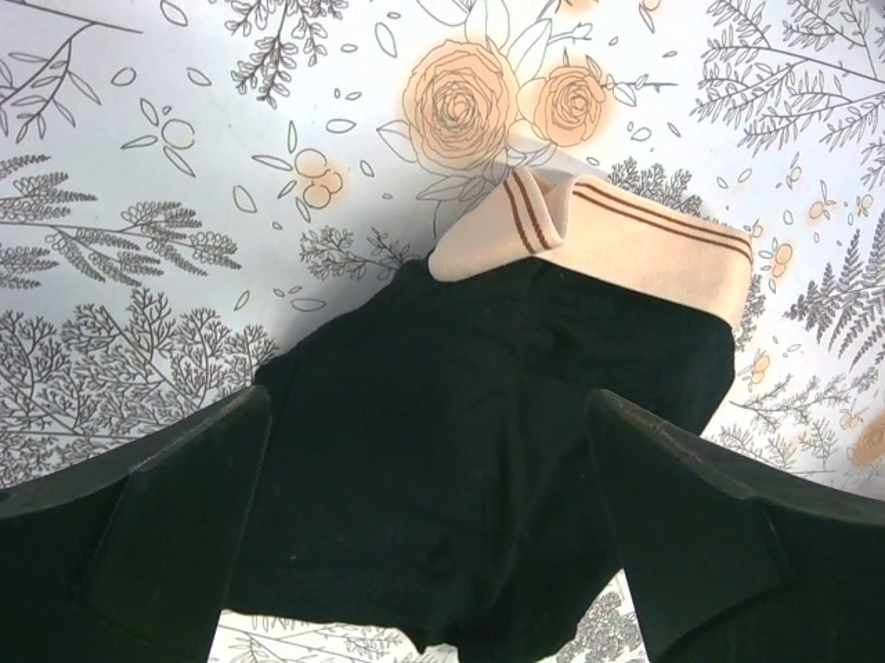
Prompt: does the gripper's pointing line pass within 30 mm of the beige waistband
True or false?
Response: False.

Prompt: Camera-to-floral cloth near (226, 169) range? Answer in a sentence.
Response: I'd say 156 mm.

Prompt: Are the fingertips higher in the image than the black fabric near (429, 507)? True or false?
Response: True.

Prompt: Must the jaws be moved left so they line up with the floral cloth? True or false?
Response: True.

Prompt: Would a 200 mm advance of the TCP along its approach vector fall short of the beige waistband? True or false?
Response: False.

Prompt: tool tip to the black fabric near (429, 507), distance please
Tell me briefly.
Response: About 86 mm straight-line.

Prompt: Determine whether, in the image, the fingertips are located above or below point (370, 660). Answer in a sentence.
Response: In the image, the fingertips are above point (370, 660).

